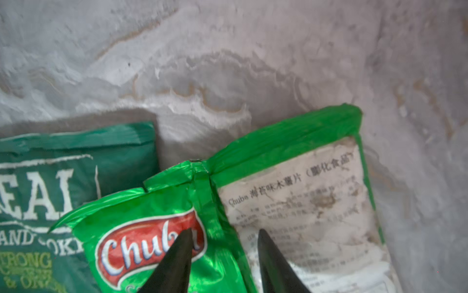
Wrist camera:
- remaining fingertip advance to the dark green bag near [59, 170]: 3 centimetres
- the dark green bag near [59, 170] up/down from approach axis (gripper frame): 2 centimetres up
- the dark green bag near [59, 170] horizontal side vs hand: left
